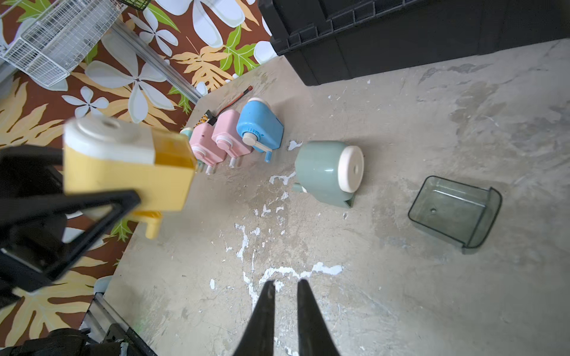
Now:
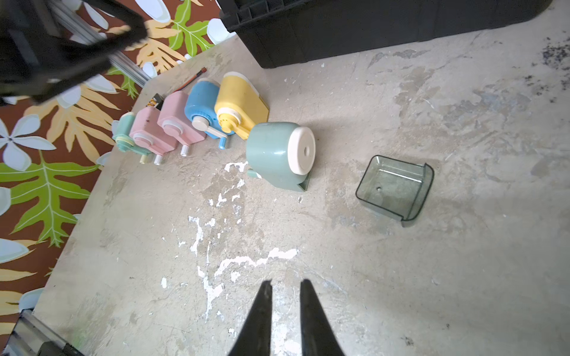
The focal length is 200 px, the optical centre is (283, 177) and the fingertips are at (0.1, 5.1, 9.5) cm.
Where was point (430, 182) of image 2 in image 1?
[497, 208]
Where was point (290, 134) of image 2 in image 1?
[340, 153]
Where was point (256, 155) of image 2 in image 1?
[306, 171]
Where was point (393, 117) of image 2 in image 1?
[449, 135]
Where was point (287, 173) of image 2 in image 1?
[335, 191]
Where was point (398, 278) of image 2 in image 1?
[458, 309]
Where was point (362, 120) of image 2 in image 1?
[412, 137]
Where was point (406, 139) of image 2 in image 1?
[465, 159]
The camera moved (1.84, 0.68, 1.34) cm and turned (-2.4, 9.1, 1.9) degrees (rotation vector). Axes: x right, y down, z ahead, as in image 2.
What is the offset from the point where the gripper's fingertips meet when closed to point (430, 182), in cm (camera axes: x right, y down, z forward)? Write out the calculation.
Same point in image 1: (497, 208)
Lens distortion: small
Corrected for the turn = (497, 208) rotated by (2.4, -9.1, -1.9) degrees = (438, 190)
Disparity in x = 438 - 430 = 8 px, too small to triangulate
Estimated depth ≈ 19.6 cm
Right of the camera = (x - centre x) · depth / focal length = (430 - 283) · 19.6 / 200 = 14.4 cm
Down from the camera = (y - centre y) · depth / focal length = (182 - 177) · 19.6 / 200 = 0.5 cm
Offset = (right, down, depth) - fingertips = (14.4, 0.5, 19.6) - (0.1, 5.1, 9.5) = (14.3, -4.6, 10.1) cm
Between the fingers? no
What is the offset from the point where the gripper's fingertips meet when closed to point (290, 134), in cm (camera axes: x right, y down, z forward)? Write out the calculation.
Same point in image 1: (340, 153)
Lens distortion: small
Corrected for the turn = (340, 153) rotated by (2.4, -9.1, -1.9) degrees = (306, 144)
Disparity in x = 306 - 290 = 16 px
Pixels from centre = 306 - 283 = 23 px
Depth = (focal length · move right - pixels from centre · move ahead) / disparity = (200 · 1.84 - 23 · 1.34) / 16 = (368 - 30.82) / 16 = 337.18 / 16 = 21.1 cm
Right of the camera ≈ 0.7 cm
Down from the camera ≈ -4.2 cm
Offset = (right, down, depth) - fingertips = (0.7, -4.2, 21.1) - (0.1, 5.1, 9.5) = (0.6, -9.3, 11.6) cm
Between the fingers? no
